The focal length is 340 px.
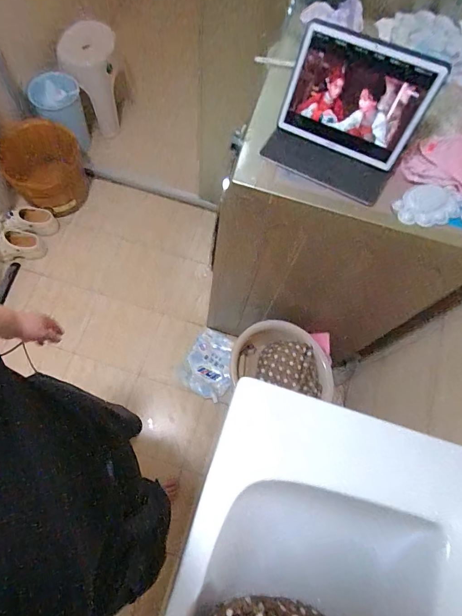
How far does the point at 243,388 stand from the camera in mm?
597

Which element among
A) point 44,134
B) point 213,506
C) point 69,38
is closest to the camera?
point 213,506

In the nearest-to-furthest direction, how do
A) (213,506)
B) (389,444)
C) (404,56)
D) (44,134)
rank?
(213,506), (389,444), (404,56), (44,134)

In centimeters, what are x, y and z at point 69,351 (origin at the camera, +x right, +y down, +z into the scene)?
(-74.4, 20.3, 146.3)

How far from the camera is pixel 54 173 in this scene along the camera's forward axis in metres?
1.65

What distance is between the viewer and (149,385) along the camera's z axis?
1.39 m

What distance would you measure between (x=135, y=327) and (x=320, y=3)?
119.8 cm

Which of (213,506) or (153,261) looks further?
(153,261)

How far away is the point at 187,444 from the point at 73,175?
141.1cm

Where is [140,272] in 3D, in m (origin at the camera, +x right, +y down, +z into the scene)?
(-0.453, -0.160, 1.679)

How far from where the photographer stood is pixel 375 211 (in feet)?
2.54

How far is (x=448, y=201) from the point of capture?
80.8 centimetres

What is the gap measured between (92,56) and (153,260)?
0.97m

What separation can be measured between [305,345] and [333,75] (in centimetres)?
63.9

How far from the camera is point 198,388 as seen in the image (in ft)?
4.61

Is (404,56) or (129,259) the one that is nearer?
(404,56)

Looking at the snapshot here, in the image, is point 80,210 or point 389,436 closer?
point 389,436

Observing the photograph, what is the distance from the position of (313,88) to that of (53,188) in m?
1.35

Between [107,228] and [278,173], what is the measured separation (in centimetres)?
118.9

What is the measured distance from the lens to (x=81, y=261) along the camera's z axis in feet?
5.46

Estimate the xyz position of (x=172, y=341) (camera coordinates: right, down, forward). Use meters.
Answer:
(-0.271, 0.158, 1.497)

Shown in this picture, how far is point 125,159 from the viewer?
1.83 metres

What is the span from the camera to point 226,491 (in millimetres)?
524
